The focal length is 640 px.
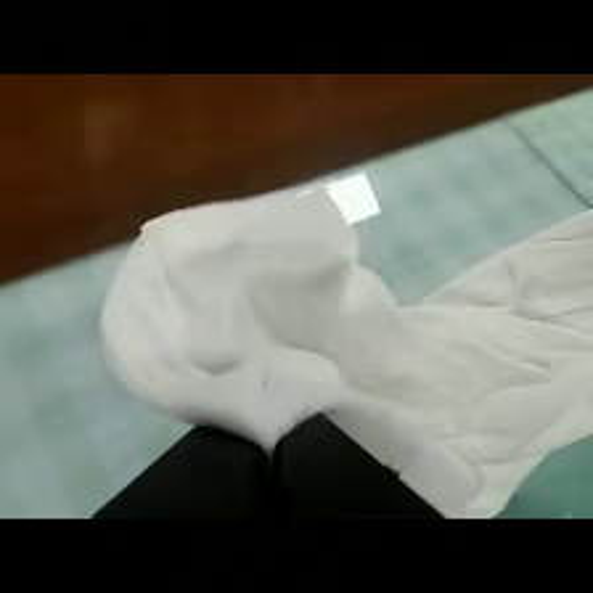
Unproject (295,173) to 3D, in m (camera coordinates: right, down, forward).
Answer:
(0.026, -0.184, 0.876)

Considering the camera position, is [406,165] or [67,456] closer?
[67,456]

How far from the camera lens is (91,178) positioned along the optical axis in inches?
30.81

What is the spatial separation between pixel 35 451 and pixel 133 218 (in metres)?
0.303

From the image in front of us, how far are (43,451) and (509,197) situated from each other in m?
0.709

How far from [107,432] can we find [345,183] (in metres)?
0.466

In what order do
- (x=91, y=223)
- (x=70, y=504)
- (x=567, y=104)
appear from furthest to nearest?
(x=567, y=104) > (x=91, y=223) > (x=70, y=504)

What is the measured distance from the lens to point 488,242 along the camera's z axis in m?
0.866

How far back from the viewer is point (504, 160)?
96.8 centimetres

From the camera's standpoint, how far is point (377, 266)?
0.802m

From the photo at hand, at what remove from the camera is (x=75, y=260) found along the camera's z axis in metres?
0.718

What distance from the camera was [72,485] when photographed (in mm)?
591

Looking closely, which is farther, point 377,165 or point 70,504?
point 377,165

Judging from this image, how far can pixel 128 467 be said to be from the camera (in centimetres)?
60.8

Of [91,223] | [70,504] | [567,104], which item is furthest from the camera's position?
[567,104]

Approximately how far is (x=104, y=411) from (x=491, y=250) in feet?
1.784

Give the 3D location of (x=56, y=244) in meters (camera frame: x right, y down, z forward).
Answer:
(-0.250, -0.071, 0.726)

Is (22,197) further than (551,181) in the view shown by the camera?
No

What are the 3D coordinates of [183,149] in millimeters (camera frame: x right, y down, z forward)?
(-121, -207, 836)

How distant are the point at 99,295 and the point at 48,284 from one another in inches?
2.14

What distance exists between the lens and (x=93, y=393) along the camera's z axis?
641 mm

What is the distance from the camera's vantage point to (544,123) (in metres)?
1.046

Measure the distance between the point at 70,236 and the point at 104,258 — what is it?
0.050 m
